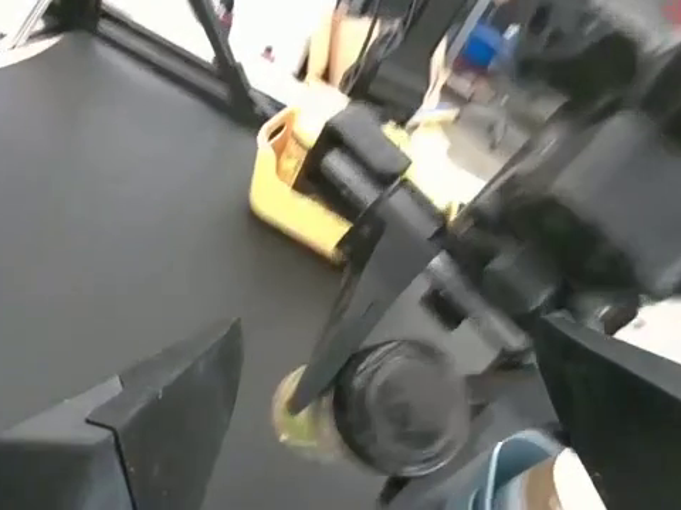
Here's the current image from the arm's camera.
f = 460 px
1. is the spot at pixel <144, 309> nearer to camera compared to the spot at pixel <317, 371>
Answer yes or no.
no
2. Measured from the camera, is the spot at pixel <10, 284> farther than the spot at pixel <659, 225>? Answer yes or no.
yes
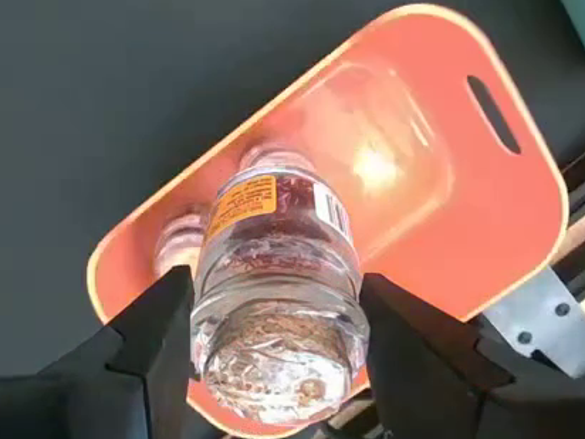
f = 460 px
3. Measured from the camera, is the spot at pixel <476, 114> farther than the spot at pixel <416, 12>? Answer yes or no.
yes
